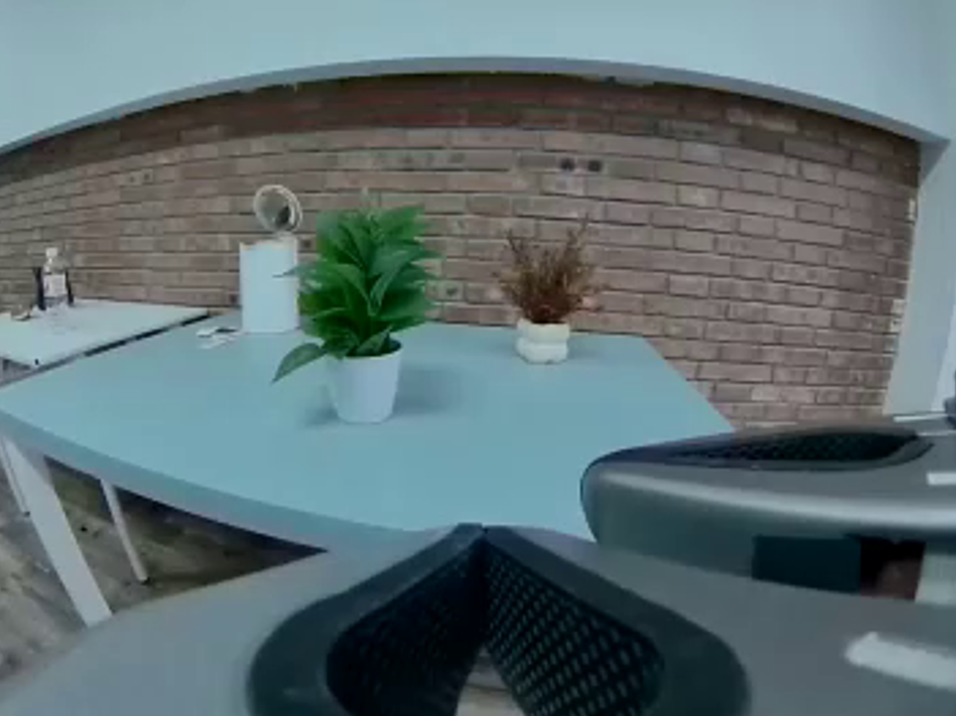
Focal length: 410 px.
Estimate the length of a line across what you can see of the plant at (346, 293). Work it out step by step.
Actual size ≈ 15.3 cm
Opposite edges: (299, 291), (427, 298)
Size in the image = √((427 − 299)² + (298 − 291)²) = 128 px
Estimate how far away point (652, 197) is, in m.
0.957
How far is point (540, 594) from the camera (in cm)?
7.8
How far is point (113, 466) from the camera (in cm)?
37.4
